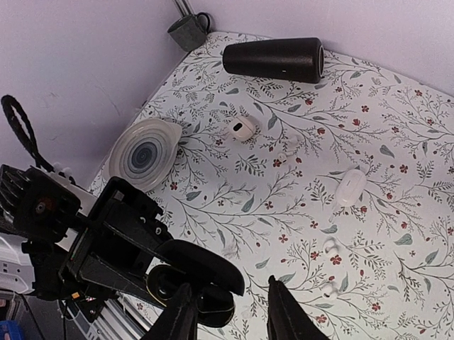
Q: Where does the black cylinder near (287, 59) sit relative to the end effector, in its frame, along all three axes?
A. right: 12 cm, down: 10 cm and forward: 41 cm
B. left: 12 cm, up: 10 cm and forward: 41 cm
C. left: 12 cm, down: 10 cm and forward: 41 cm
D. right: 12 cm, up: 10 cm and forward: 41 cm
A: D. right: 12 cm, up: 10 cm and forward: 41 cm
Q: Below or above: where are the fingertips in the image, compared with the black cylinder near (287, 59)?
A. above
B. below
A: B. below
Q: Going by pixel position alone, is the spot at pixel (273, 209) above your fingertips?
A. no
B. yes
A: B. yes
